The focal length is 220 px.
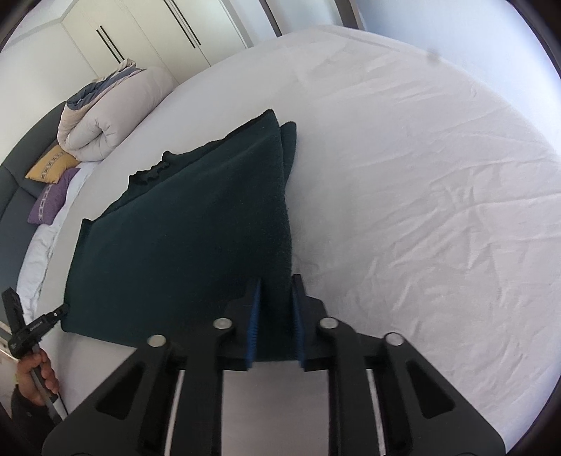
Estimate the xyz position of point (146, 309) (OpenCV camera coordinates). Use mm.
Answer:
(-127, 72, 164)

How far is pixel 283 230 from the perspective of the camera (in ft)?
0.517

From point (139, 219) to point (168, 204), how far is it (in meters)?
0.058

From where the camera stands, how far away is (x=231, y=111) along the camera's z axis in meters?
0.374

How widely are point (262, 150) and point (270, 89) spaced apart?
264mm

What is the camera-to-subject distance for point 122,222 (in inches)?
10.14

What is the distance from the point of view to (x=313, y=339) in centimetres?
7.7

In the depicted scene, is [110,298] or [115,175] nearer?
[110,298]

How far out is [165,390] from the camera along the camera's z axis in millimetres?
52

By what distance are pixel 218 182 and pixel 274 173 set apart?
60 millimetres

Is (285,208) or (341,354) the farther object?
(285,208)

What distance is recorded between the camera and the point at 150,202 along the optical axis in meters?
0.249

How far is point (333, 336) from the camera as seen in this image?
0.074 m

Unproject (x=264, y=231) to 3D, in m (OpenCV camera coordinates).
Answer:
(-0.012, -0.001, 0.164)

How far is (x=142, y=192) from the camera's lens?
29.9 centimetres

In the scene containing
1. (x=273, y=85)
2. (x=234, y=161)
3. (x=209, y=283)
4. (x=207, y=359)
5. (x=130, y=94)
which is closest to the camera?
(x=207, y=359)

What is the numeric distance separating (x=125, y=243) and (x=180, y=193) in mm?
102

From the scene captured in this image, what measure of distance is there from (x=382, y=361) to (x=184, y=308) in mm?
146

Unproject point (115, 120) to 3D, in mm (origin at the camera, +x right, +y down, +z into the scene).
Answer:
(-869, -593, 765)

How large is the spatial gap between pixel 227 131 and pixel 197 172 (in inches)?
4.75

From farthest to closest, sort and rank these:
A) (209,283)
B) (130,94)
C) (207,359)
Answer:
(130,94) > (209,283) > (207,359)

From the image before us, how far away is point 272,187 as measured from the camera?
0.599ft

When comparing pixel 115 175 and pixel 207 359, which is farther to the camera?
pixel 115 175
